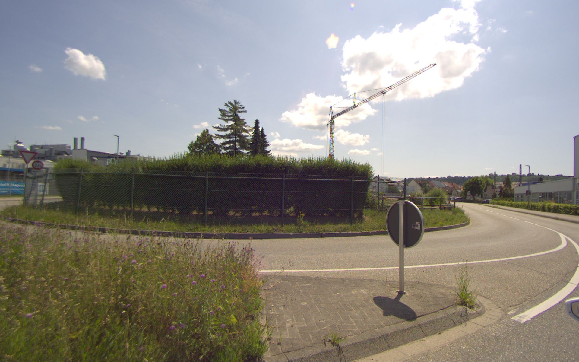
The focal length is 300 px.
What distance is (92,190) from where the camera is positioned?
46.5 feet

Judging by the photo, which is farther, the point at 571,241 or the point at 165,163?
the point at 165,163

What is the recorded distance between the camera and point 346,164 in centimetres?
1361

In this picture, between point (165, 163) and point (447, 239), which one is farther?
point (165, 163)

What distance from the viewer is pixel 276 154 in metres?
12.5

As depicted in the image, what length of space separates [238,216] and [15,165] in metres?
70.4

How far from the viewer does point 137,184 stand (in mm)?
13180

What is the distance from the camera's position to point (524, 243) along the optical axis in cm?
878

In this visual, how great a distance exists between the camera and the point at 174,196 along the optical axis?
12676 millimetres

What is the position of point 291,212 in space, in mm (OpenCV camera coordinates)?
(-12, 1255, 13038)

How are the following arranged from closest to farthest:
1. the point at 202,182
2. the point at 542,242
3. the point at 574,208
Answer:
the point at 542,242 < the point at 202,182 < the point at 574,208

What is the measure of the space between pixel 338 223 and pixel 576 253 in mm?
6802

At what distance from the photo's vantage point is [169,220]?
10706 mm

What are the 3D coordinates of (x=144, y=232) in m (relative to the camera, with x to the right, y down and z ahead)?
(-4.84, 1.55, 9.79)

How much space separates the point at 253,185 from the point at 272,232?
3011 mm

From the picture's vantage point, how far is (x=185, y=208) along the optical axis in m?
12.8

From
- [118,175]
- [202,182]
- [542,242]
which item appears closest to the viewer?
[542,242]

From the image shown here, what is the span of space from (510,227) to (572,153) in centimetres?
3469

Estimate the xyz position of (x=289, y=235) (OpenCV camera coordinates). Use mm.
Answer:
(-80, 1698, 10131)

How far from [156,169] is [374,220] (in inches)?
382

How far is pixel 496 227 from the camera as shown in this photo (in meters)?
13.7

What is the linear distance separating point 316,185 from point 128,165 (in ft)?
27.8

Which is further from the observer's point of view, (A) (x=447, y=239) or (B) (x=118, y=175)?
(B) (x=118, y=175)
